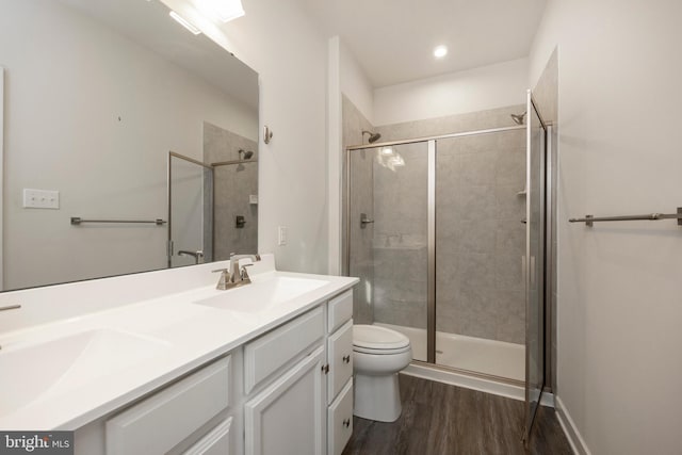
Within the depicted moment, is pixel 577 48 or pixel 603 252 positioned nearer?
pixel 603 252

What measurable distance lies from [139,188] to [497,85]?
2932 mm

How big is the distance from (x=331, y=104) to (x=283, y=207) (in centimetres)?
105

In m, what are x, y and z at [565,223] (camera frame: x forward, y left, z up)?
(1.62, -1.31, 0.02)

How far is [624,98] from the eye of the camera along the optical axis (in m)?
1.01

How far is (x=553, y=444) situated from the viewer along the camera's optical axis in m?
1.45

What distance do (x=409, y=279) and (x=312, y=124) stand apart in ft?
5.15

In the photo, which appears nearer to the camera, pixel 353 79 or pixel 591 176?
pixel 591 176

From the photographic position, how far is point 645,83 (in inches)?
35.4

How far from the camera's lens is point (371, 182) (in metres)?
2.67

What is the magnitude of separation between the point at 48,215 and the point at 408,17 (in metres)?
2.33

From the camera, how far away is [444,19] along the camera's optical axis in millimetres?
2023

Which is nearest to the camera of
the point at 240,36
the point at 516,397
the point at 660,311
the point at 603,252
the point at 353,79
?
the point at 660,311

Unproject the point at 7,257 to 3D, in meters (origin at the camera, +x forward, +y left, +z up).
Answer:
(0.71, 0.85, -0.08)

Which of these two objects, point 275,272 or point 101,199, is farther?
point 275,272

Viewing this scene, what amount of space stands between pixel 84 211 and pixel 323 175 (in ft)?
5.17

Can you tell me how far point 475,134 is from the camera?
7.02 feet

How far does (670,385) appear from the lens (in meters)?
0.80

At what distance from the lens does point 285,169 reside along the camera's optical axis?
5.67 ft

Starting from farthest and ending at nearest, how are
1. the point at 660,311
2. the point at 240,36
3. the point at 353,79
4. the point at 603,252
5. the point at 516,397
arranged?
the point at 353,79, the point at 516,397, the point at 240,36, the point at 603,252, the point at 660,311

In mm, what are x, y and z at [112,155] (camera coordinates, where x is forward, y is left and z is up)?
(904, 746, 236)

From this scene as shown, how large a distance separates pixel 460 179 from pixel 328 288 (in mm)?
1885

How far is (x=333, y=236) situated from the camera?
7.50 ft
